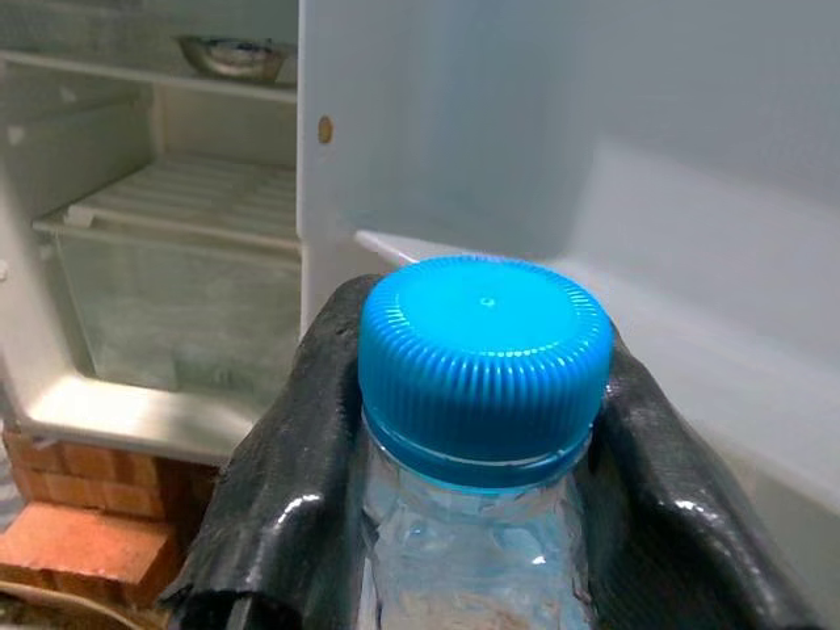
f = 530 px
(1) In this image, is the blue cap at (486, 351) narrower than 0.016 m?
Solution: No.
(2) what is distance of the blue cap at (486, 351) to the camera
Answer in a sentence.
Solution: From the lens, the blue cap at (486, 351) is about 5.8 cm away.
